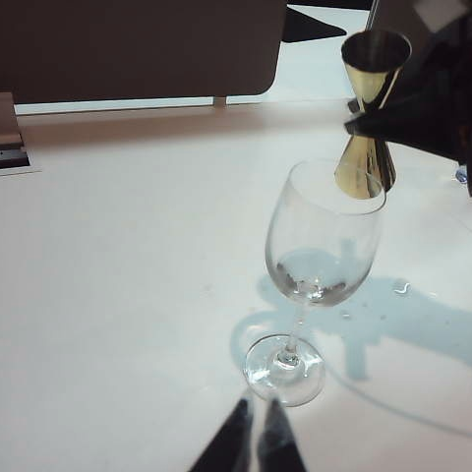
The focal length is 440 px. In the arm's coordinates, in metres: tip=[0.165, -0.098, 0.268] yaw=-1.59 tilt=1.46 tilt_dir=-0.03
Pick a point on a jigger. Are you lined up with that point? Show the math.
Jigger: pixel (376, 54)
Spot straight below the gripper: below the image
Gap right in the image ~ 0.048 m
Gap up in the image ~ 0.239 m
Image right, in the arm's axes = (cos(yaw), sin(yaw)) = (cos(-1.59), sin(-1.59)) = (-0.019, -1.000)
Image up, in the arm's axes = (-sin(yaw), cos(yaw)) = (1.000, -0.019)
Move = gap right * image right + gap up * image up = 0.048 * (-0.019, -1.000) + 0.239 * (1.000, -0.019) = (0.238, -0.053) m
Target = tip + move = (0.165, -0.098) + (0.238, -0.053) = (0.403, -0.151) m
Length of the move = sqrt(0.238**2 + (-0.053)**2) = 0.244 m
Lined up (within 0.02 m)? 0.244 >= 0.02, so no
